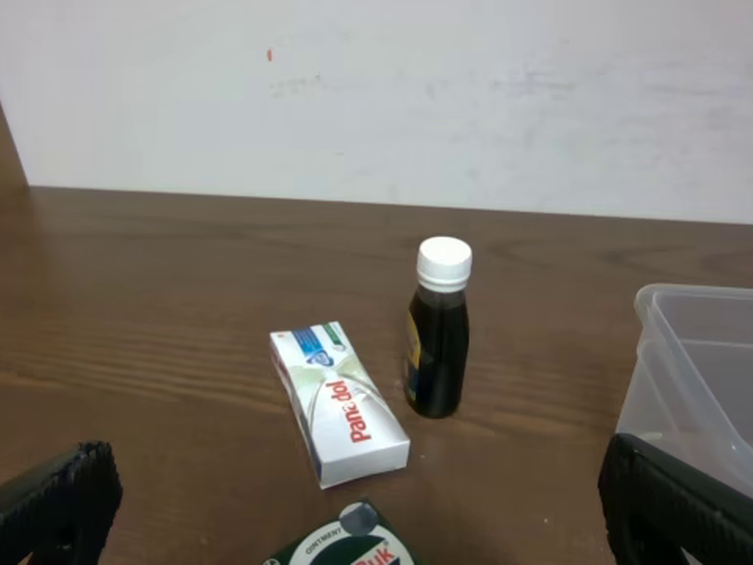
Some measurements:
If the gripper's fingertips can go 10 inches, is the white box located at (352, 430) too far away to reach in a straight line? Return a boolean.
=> false
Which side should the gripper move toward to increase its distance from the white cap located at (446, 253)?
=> left
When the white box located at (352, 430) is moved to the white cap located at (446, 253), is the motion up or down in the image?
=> up
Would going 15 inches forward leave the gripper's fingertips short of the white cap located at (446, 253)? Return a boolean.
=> false
